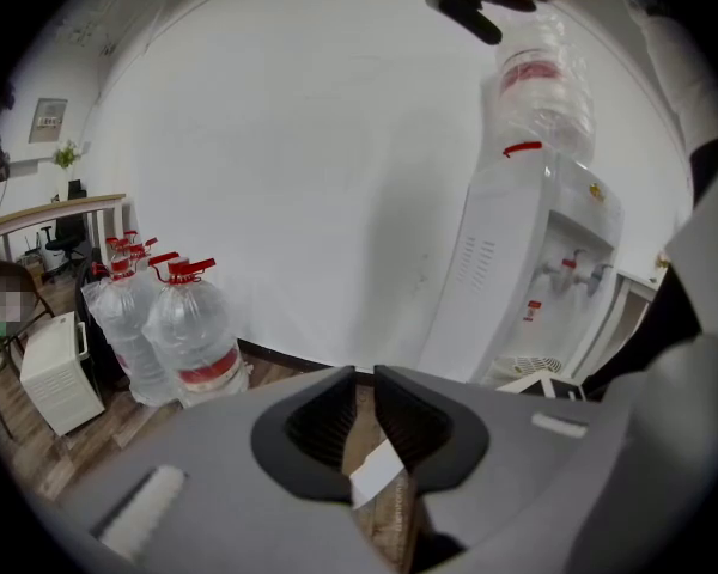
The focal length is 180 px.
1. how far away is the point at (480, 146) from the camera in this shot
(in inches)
14.5
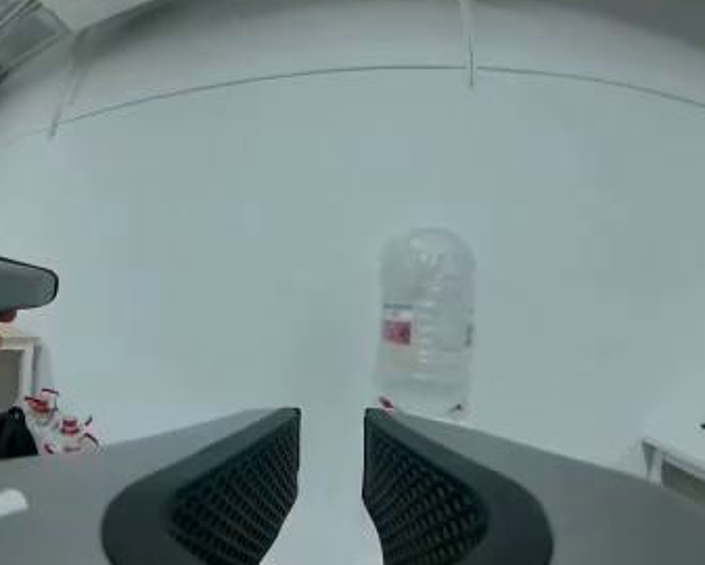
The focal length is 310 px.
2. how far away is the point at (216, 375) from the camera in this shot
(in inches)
42.3
